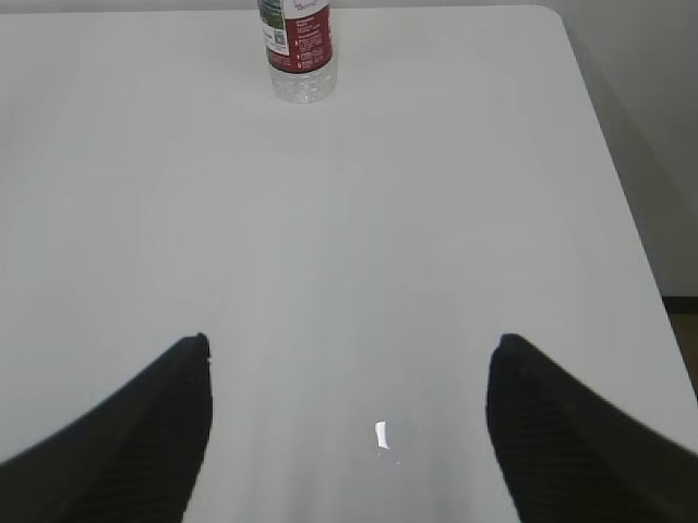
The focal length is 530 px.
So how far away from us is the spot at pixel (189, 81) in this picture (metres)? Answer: 0.548 metres
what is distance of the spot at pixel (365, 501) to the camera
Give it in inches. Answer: 12.0 inches
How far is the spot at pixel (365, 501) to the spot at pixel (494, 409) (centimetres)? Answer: 22.7 centimetres
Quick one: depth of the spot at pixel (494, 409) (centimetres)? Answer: 11.0 centimetres
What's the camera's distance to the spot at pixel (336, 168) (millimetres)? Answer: 466 millimetres
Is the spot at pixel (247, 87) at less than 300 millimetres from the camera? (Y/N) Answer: N
